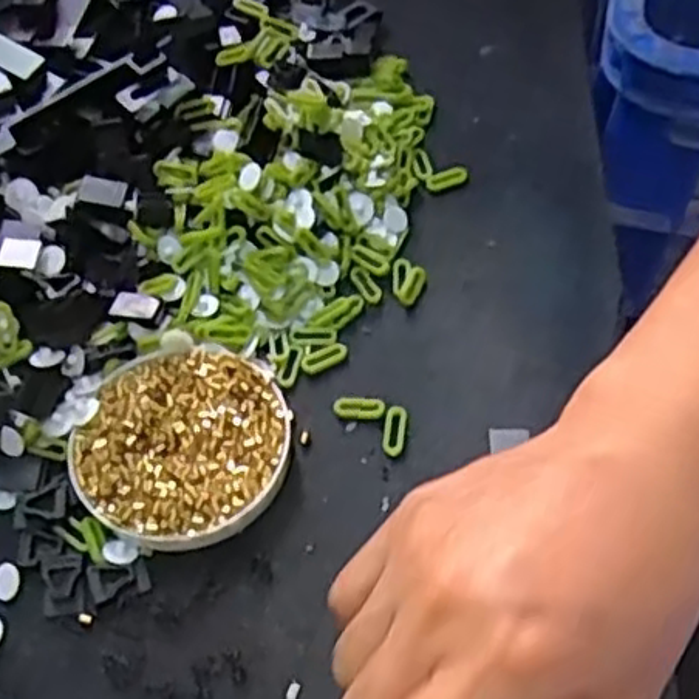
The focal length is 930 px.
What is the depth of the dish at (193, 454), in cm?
33.3
